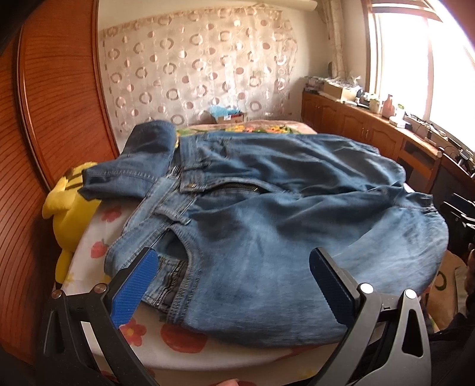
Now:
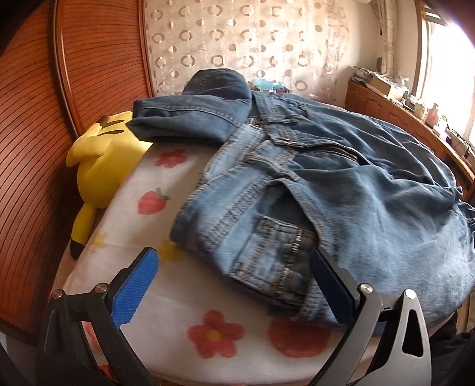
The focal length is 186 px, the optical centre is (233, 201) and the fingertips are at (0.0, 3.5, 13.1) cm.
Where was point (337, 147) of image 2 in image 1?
[235, 184]
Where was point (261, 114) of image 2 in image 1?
[182, 162]
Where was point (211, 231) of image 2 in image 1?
[122, 267]
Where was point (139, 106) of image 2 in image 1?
[86, 174]
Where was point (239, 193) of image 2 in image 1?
[143, 240]
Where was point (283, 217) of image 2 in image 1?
[173, 253]
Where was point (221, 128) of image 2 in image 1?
[140, 187]
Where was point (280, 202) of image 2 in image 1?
[173, 242]
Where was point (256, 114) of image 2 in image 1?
[179, 162]
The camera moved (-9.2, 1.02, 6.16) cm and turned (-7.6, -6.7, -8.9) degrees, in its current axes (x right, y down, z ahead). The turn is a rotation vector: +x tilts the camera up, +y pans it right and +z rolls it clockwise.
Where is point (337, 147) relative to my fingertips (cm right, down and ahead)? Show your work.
Same point in image 1: (235, 184)
Lens distortion: too large to triangulate
Depth by eye ≈ 20.1 cm
Right of the camera ≈ 13.3 cm
Down from the camera ≈ -6.8 cm
From the fingertips = (right, down, depth) − fingertips = (13.3, -6.8, 20.1) − (0.0, 3.5, 13.1) = (13.3, -10.3, 7.0) cm
Would the fingertips close on that exact spot? no
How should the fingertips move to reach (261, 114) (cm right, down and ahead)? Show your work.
Same point in image 1: (182, 162)
Lens distortion: too large to triangulate
Depth by eye ≈ 28.8 cm
Right of the camera ≈ 4.8 cm
Down from the camera ≈ -14.7 cm
From the fingertips = (right, down, depth) − fingertips = (4.8, -14.7, 28.8) − (0.0, 3.5, 13.1) = (4.8, -18.2, 15.7) cm
Would the fingertips close on that exact spot? no
